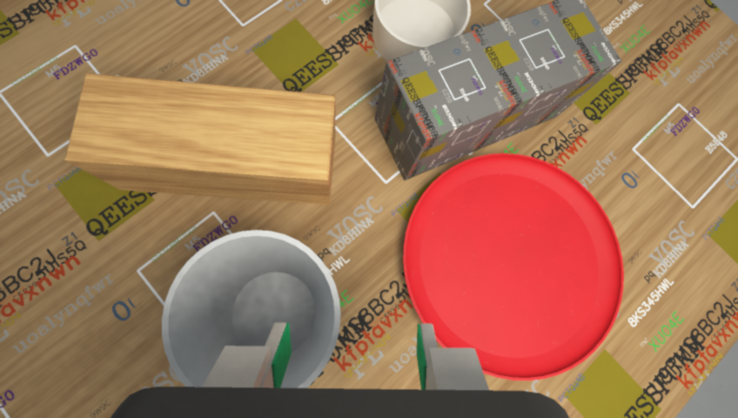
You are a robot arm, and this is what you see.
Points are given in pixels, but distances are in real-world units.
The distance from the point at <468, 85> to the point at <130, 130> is 19.7 centimetres.
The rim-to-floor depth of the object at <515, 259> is 0.9 centimetres.
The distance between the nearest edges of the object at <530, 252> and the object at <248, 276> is 5.7 centimetres.
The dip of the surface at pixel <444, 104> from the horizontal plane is 0 degrees.
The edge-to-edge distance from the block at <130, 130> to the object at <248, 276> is 3.7 centimetres.
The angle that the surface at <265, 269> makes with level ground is 79 degrees.
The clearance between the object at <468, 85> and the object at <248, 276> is 8.8 centimetres.
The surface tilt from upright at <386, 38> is 1 degree.
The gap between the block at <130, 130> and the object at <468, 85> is 3.3 centimetres.
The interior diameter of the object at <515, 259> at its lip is 15.6 centimetres.
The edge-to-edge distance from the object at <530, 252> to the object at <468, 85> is 0.6 centimetres.
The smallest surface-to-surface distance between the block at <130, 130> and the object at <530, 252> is 5.7 centimetres.
